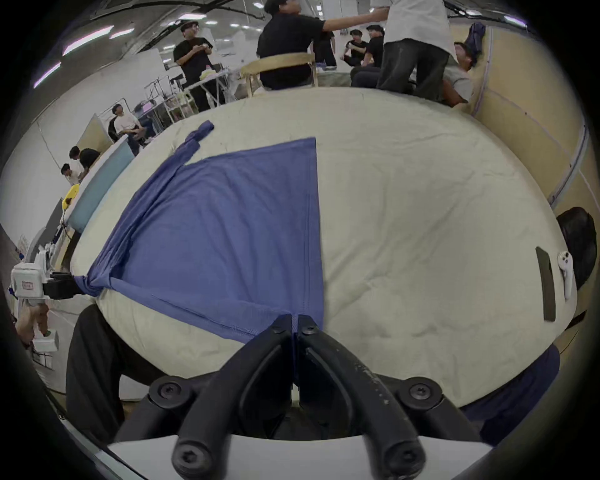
1. Distance from point (154, 151) to point (324, 104)?
A. 79.0 cm
B. 19.6 cm
C. 39.4 cm
A
2. Roughly how much farther back than point (207, 144) is point (154, 151)?
A. 64.3 cm
B. 30.3 cm
C. 14.3 cm
D. 6.7 cm
C
3. What is the distance between the camera and point (362, 204)?
A. 15.1 cm
B. 23.8 cm
B
4. What depth would a depth sensor at the camera report for point (324, 104)?
A. 35.7 cm
B. 101.5 cm
C. 50.5 cm
D. 71.6 cm
C
5. what depth is point (293, 131) at
A. 80.0 cm
B. 19.3 cm
C. 163.0 cm
D. 39.3 cm
D
6. How far is point (186, 318) from me, looking through this camera?
A. 18.2 cm
B. 9.7 cm
A
7. How far is point (190, 112) from where the picture was taken?
A. 138.1 cm
B. 285.9 cm
C. 198.7 cm
B
8. Straight-line distance, point (186, 318) to point (293, 131)?
A. 66.6 cm
B. 99.1 cm
C. 44.8 cm
C
